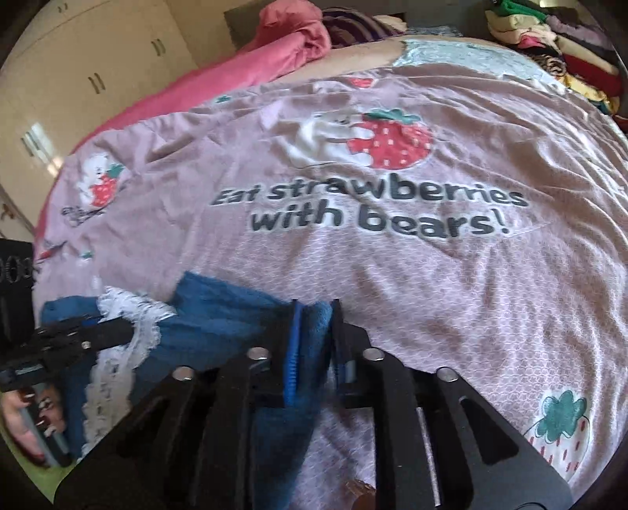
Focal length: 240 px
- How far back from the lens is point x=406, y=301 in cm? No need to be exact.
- 11 cm
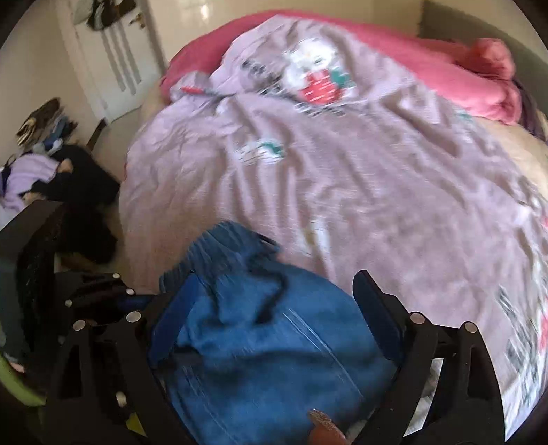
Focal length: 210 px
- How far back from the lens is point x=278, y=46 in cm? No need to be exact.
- 32 cm
